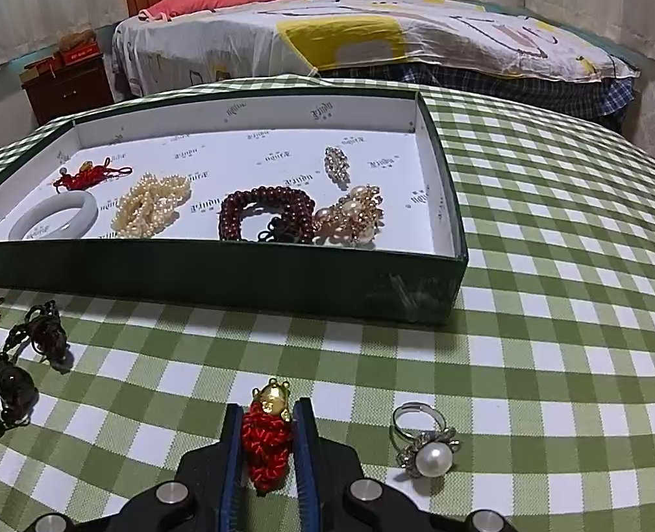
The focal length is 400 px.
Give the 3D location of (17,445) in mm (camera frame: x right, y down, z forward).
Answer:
(-119, 67, 108)

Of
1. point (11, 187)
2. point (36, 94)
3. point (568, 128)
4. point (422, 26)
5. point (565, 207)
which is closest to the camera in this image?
point (565, 207)

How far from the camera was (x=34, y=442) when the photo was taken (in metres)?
0.11

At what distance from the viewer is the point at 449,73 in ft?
2.17

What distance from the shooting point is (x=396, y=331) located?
153 mm

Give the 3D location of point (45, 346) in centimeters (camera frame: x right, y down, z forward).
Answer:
(-12.3, 3.3, 14.0)

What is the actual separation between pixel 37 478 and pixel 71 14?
8.304 ft

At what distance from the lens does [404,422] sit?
12.3cm

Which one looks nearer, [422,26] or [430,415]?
[430,415]

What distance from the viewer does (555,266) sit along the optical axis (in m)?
0.18

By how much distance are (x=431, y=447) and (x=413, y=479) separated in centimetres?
1.5

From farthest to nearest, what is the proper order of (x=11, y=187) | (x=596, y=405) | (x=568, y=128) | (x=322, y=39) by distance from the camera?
(x=322, y=39) → (x=568, y=128) → (x=11, y=187) → (x=596, y=405)

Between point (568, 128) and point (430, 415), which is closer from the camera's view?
point (430, 415)

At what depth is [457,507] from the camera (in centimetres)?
10.0

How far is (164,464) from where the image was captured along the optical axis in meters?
0.11

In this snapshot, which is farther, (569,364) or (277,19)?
(277,19)

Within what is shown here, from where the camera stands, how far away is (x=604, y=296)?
169 millimetres

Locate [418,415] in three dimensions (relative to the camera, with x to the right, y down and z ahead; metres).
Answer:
(0.032, 0.049, 0.125)

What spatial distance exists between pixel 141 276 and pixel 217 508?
11.8 centimetres

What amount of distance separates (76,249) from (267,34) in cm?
49.3

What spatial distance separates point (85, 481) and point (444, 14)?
1161mm

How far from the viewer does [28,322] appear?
0.15 metres

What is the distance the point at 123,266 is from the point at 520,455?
0.561ft
